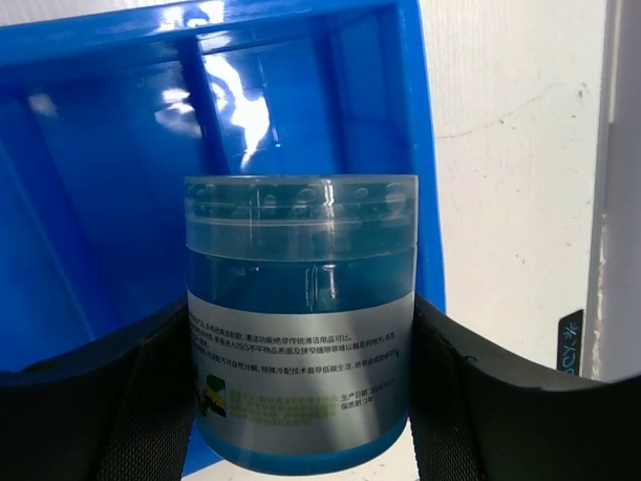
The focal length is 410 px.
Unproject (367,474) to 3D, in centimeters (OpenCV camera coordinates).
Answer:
(4.2, 20.8, 36.0)

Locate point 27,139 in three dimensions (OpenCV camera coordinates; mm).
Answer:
(-143, -49, 200)

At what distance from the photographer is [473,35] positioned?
275 mm

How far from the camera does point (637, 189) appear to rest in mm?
364

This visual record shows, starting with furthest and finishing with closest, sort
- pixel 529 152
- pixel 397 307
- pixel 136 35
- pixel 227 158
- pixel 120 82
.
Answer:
1. pixel 529 152
2. pixel 227 158
3. pixel 120 82
4. pixel 136 35
5. pixel 397 307

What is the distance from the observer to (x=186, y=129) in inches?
8.92

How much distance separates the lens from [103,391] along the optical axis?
0.071 metres

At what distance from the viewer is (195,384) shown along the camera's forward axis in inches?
4.29

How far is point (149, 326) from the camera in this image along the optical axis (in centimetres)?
10.2

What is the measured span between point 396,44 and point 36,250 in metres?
0.209

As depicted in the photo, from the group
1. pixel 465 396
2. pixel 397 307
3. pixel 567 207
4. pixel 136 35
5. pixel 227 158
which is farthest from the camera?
pixel 567 207

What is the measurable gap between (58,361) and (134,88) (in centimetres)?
17.4

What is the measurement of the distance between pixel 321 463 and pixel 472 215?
0.866ft

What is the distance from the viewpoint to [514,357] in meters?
0.084

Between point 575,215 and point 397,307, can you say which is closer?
point 397,307

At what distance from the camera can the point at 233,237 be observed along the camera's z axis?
3.53 inches

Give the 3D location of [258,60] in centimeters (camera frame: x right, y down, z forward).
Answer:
(-3.4, -10.0, 22.9)

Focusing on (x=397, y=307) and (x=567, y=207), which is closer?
(x=397, y=307)

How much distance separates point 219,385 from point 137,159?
6.52 inches

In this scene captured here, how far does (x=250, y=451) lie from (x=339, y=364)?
0.030m

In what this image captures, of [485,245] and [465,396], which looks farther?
[485,245]

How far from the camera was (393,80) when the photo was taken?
0.626 feet

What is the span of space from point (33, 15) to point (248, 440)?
8.52 inches
